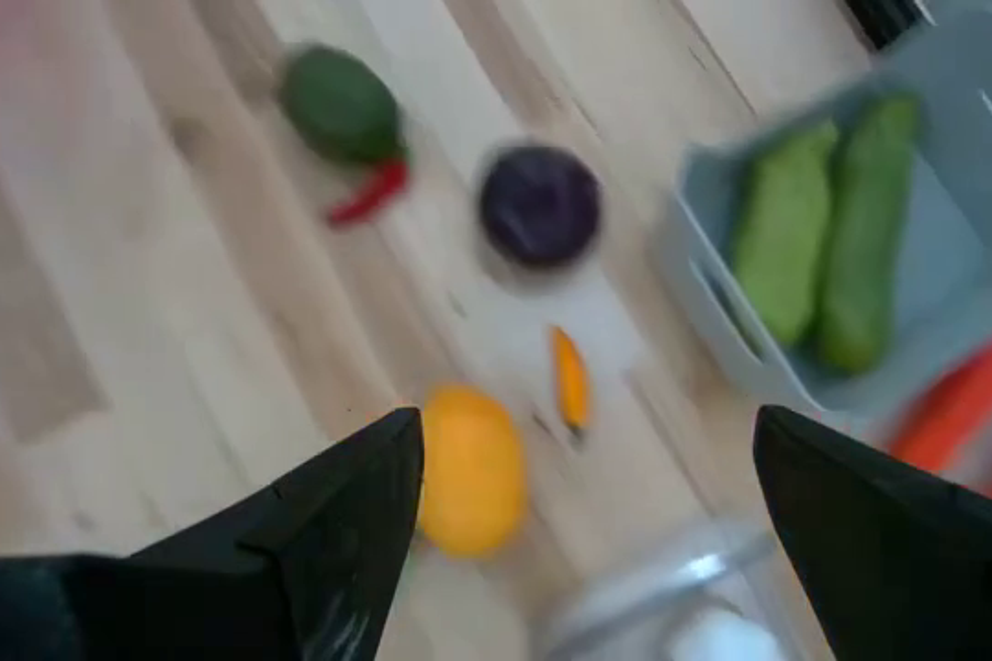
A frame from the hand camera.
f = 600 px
- Which direction, right or left from the camera's perspective, does the purple round travel if someone pushes it directly toward the green fruit seen at (338, 101)?
- Left
- If this image were rotated a full 360 degrees, on which side of the green fruit seen at (338, 101) would the purple round be, left or right?
- Right
- If a horizontal line swept down the image from its top edge, which would it touch first, the purple round or the orange-yellow fruit seen at (473, 467)?
- The purple round
